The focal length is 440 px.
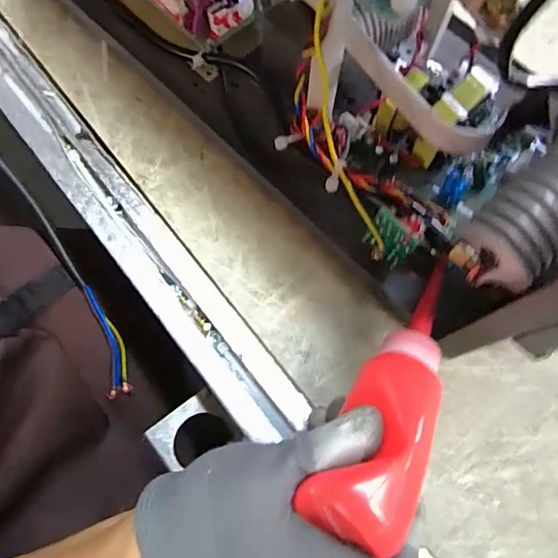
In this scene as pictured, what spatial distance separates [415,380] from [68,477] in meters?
0.329

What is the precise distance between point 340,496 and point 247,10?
0.306 m

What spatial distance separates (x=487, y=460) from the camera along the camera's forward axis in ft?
0.805

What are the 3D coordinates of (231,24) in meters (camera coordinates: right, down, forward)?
(-0.032, -0.173, 0.303)

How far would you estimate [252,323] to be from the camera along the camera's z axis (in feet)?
0.891

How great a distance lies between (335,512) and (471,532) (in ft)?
0.394

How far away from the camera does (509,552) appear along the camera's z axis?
9.00 inches

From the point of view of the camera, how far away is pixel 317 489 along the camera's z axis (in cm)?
17.1

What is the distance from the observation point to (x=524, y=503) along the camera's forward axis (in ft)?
0.778

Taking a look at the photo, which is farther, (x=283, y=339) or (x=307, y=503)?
(x=283, y=339)

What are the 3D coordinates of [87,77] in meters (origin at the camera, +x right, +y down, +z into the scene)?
(-0.140, -0.148, 0.331)

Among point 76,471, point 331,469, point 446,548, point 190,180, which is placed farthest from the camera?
point 76,471

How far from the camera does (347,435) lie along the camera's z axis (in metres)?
0.180

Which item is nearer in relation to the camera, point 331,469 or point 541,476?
point 331,469

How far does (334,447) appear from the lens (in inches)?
7.03

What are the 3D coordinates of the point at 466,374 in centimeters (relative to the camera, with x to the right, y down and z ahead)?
(11.4, 5.8, 26.1)

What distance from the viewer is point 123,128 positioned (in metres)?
0.316

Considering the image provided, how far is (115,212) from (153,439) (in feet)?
0.513

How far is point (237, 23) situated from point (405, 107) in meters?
0.148

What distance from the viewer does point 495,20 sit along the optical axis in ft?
0.633

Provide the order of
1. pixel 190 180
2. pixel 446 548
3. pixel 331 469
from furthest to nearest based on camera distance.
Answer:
pixel 190 180 > pixel 446 548 > pixel 331 469

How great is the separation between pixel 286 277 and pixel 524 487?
18.4 centimetres
